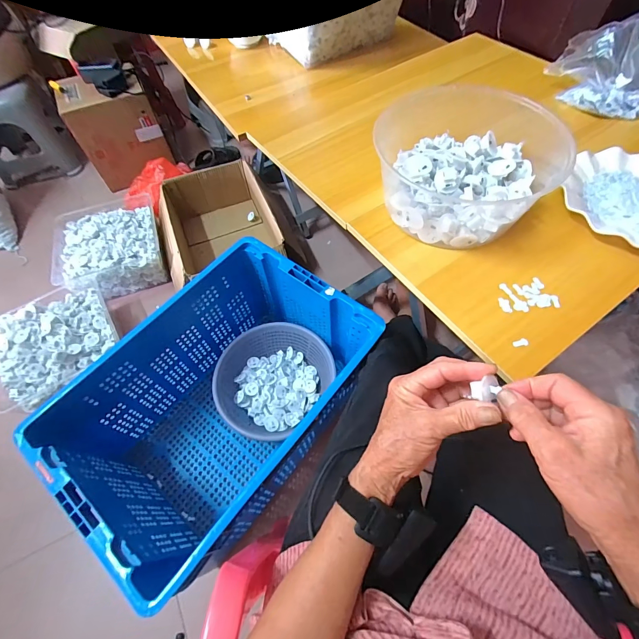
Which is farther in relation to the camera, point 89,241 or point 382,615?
point 89,241

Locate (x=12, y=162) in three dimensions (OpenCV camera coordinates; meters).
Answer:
(-1.261, -0.644, 1.405)

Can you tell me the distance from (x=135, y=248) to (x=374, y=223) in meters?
0.854

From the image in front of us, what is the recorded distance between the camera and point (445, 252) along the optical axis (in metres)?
0.450

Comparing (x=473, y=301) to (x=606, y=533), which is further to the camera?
(x=473, y=301)

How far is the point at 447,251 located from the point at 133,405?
75.1cm

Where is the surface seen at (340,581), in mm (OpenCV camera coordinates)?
(18, 229, 300)

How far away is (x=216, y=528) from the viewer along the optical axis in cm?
51.5

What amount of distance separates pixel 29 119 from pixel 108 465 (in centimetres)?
137.7

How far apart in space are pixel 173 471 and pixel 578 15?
4.200 ft

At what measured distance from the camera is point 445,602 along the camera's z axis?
1.099ft

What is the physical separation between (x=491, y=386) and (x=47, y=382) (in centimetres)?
98.8

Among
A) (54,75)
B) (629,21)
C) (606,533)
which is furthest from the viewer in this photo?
(54,75)

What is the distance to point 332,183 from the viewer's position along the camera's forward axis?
21.38 inches

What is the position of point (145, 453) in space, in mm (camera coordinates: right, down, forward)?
(-435, 335, 858)

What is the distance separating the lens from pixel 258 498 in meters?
0.684

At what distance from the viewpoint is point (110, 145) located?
4.089 ft

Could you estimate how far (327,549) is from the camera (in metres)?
0.309

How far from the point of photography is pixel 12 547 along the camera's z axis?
36.25 inches

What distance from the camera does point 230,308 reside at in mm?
886

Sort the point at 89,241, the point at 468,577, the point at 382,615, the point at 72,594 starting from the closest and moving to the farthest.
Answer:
the point at 382,615
the point at 468,577
the point at 72,594
the point at 89,241

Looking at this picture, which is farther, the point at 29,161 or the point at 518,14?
the point at 29,161

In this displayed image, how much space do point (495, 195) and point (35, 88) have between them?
5.748 ft
